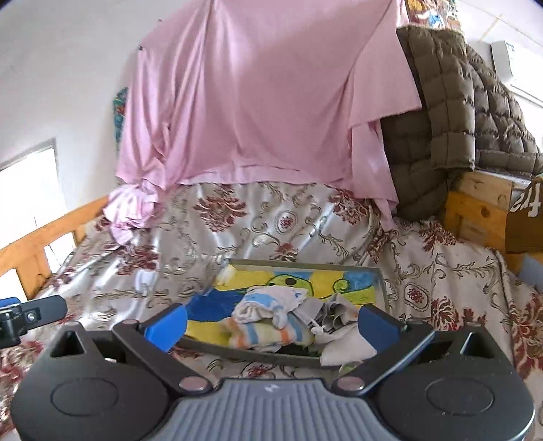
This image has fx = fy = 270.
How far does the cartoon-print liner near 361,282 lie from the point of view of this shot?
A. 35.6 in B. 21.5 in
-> B
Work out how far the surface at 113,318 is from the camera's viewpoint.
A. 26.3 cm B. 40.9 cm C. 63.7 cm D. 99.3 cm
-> B
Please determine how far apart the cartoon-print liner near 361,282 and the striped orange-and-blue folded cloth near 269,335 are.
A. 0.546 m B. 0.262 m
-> B
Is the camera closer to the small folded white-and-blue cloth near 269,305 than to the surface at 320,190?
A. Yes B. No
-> A
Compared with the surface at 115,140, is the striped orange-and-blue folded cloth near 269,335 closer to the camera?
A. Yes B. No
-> A
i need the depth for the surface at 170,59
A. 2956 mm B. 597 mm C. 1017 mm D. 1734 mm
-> C
